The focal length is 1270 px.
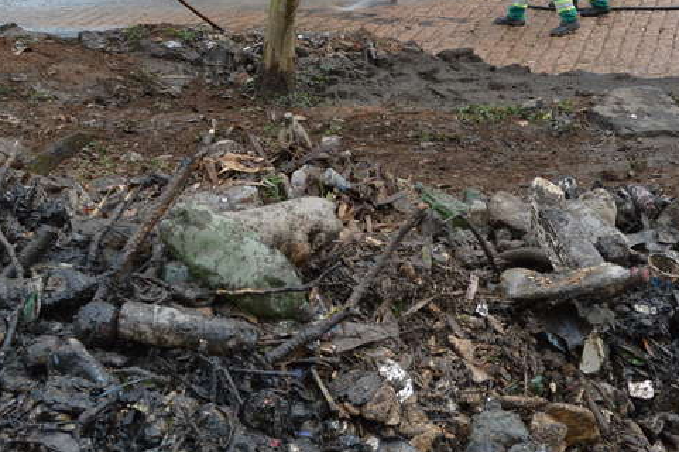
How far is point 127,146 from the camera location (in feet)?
29.5

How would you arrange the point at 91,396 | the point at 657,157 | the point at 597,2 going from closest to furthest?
the point at 91,396
the point at 657,157
the point at 597,2

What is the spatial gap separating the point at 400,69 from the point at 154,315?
261 inches

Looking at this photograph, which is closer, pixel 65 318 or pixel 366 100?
pixel 65 318

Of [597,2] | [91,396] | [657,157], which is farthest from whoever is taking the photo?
[597,2]

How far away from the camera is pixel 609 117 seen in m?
9.27

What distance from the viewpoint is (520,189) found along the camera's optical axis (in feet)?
26.2

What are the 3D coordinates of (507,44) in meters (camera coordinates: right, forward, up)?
(1.62, 12.09, 1.75)

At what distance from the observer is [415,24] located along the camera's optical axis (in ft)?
42.8

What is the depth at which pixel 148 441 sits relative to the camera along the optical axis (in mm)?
4226

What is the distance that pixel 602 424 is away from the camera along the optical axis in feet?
16.3

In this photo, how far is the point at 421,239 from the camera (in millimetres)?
5620

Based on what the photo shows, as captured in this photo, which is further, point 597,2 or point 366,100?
point 597,2

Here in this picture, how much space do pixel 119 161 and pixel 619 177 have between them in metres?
3.36

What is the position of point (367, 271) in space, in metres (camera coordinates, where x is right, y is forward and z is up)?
(0.12, 5.28, -0.19)

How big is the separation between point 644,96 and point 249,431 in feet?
19.9

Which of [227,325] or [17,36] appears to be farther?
[17,36]

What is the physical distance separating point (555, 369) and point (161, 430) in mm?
1770

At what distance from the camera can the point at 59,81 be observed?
33.9ft

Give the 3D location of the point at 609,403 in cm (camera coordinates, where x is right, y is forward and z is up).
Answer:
(109, 511, -71)

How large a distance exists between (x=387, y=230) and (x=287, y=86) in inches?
170

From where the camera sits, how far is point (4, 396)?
4432 millimetres

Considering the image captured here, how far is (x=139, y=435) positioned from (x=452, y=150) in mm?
4974
